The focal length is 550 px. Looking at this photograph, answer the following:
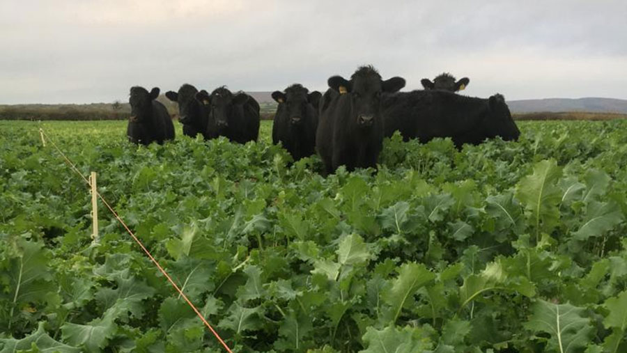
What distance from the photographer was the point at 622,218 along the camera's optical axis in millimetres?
4316

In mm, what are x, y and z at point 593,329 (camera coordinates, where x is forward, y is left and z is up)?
(2590, -1312, -717)

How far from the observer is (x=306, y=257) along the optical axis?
3.62m

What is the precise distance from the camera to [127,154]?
1095cm

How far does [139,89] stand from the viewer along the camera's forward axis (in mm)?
17828

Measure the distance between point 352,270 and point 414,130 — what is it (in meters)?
10.5

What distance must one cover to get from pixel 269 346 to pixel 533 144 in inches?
355

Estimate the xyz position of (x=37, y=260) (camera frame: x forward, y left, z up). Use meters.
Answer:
(3.09, 1.54, -0.47)

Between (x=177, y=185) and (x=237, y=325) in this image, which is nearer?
(x=237, y=325)

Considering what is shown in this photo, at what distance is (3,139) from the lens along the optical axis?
17.4 meters

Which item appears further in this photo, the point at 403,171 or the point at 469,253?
the point at 403,171

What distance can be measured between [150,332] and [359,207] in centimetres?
241

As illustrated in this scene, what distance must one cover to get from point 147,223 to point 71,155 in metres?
7.91

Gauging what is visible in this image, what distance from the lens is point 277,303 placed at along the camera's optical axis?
10.7ft

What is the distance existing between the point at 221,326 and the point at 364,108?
7139 mm

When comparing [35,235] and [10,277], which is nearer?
[10,277]

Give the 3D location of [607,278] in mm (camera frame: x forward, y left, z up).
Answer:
(3545, -1881, -656)

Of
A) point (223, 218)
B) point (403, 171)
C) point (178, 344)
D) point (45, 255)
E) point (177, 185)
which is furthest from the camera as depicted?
point (403, 171)

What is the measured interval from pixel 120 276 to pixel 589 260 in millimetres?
3268

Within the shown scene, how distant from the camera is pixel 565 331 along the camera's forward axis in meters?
2.62

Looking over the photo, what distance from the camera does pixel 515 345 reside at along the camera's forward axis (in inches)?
111

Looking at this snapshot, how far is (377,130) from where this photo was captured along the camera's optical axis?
9.95 metres

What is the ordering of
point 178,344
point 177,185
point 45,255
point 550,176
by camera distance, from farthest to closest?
point 177,185 → point 550,176 → point 45,255 → point 178,344
